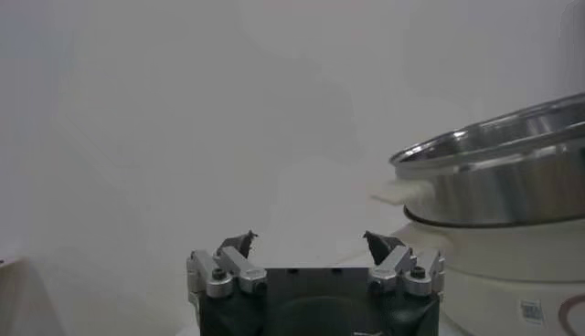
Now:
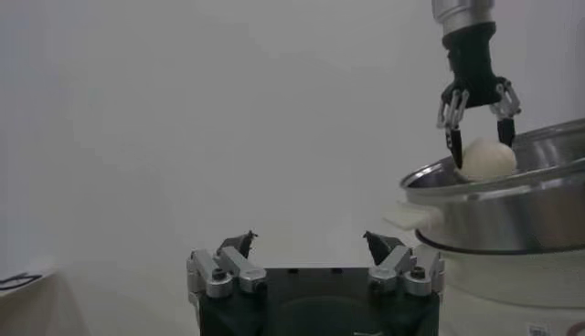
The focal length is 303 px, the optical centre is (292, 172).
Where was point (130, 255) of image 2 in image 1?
[105, 239]
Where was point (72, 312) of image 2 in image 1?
[42, 301]
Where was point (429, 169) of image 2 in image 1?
[419, 148]
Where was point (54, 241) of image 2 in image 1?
[21, 225]
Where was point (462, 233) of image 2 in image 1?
[453, 207]
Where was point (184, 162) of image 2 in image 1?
[163, 141]
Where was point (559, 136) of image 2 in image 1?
[553, 113]
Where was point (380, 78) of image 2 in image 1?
[369, 58]
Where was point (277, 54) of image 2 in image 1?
[262, 29]
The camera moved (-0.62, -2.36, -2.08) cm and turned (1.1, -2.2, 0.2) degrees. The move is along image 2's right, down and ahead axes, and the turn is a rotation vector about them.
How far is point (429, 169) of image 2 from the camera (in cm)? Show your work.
In image 1: (419, 148)
Lens distortion: small
Without the rotation = (419, 148) rotated by (-1.1, 2.2, -0.2) degrees = (433, 153)
Shift in y = 153 − 169 = -16 px
Pixels from centre = 153 − 172 = -19 px
Depth = (focal length × move down − pixels from centre × move ahead) / shift = (303 × (-2.36) − (-19) × (-2.08)) / (-16) = (-715.08 − 39.52) / (-16) = -754.6 / (-16) = 47.2 cm
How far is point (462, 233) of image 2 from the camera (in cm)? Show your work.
In image 1: (453, 207)
Lens distortion: small
Without the rotation = (453, 207) rotated by (-1.1, 2.2, -0.2) degrees = (469, 213)
Shift in y = 213 − 233 = -20 px
Pixels from centre = 213 − 172 = 41 px
Depth = (focal length × move down − pixels from centre × move ahead) / shift = (303 × (-2.36) − 41 × (-2.08)) / (-20) = (-715.08 − (-85.28)) / (-20) = -629.8 / (-20) = 31.5 cm
